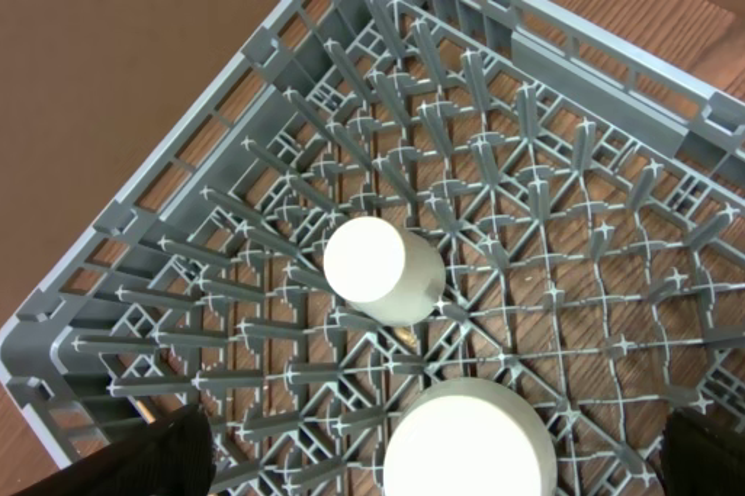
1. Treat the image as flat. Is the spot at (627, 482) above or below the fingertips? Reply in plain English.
The spot at (627, 482) appears below the fingertips in the image.
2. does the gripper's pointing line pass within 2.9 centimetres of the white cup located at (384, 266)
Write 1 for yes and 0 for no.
0
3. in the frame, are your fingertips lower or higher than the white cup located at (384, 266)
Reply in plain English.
The fingertips are lower in the frame.
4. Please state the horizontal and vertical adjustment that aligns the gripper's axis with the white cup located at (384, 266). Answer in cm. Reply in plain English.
In the end effector's frame, pointing the fingers straight at the white cup located at (384, 266) calls for a shift of 3.5 centimetres left and 5.9 centimetres down.
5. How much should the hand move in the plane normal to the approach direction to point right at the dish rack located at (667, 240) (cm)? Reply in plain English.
The gripper should go 18.1 centimetres right and 6.9 centimetres down.
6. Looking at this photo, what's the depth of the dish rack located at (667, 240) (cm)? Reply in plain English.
Roughly 37.0 centimetres.
